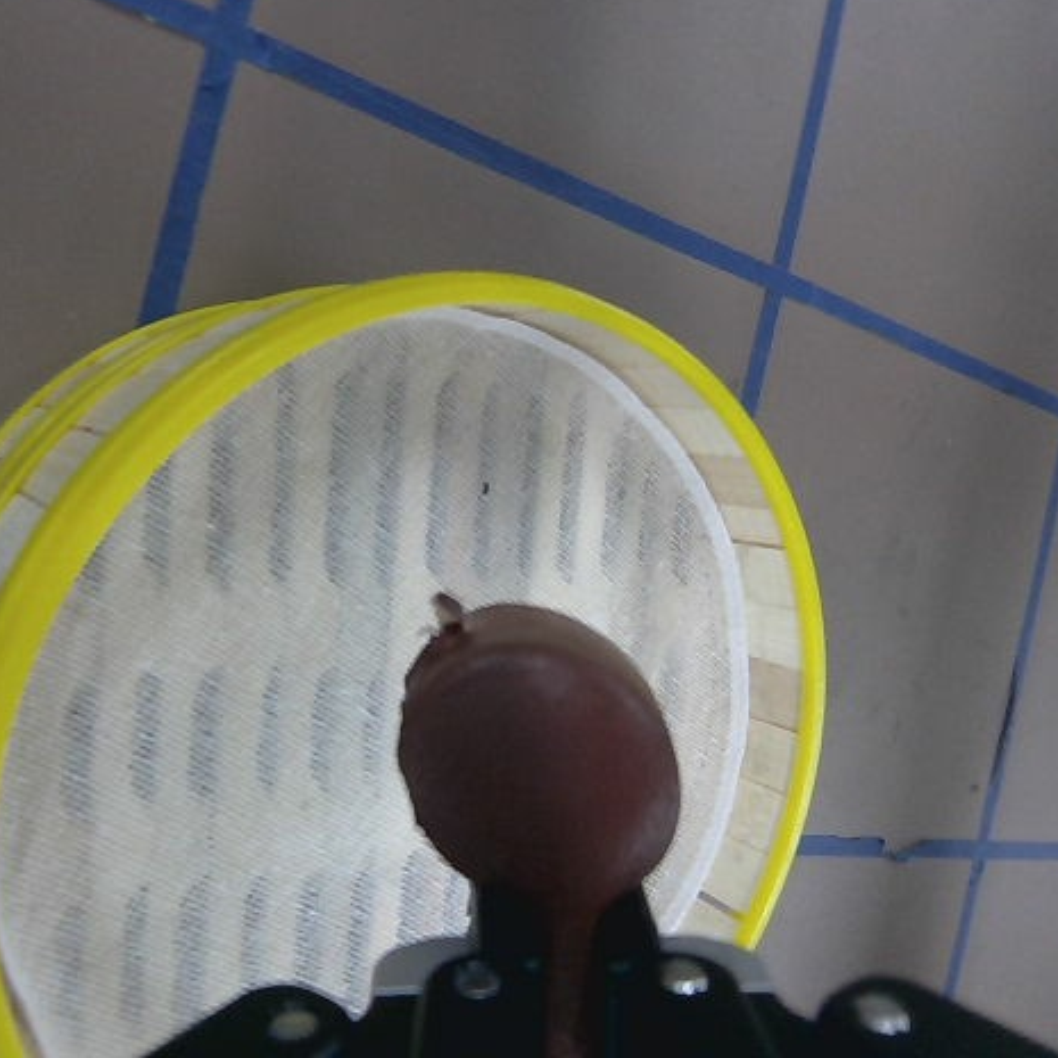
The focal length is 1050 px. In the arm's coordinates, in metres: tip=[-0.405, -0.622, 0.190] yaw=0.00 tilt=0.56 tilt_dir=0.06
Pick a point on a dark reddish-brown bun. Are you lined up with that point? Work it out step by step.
Dark reddish-brown bun: at (533, 763)
Where the gripper would land: (288, 733)
Offset right in the image ≈ -0.020 m (as if seen from straight overhead; perspective puts the point's pixel right of the landing spot)
Offset up in the image ≈ 0.031 m (as if seen from straight overhead; perspective puts the point's pixel below the landing spot)
Image right, in the arm's axes = (cos(yaw), sin(yaw)) = (cos(0.00), sin(0.00)) = (1.000, 0.000)
Image up, in the arm's axes = (-sin(yaw), cos(yaw)) = (0.000, 1.000)
Move = offset right · image right + offset up · image up = -0.020 · (1.000, 0.000) + 0.031 · (0.000, 1.000) = (-0.020, 0.031) m
Target = tip + move = (-0.405, -0.622) + (-0.020, 0.031) = (-0.425, -0.591) m
Distance to move = √((-0.020)² + 0.031²) = 0.037 m
Lined up (within 0.02 m)? 0.037 ≥ 0.02, so no
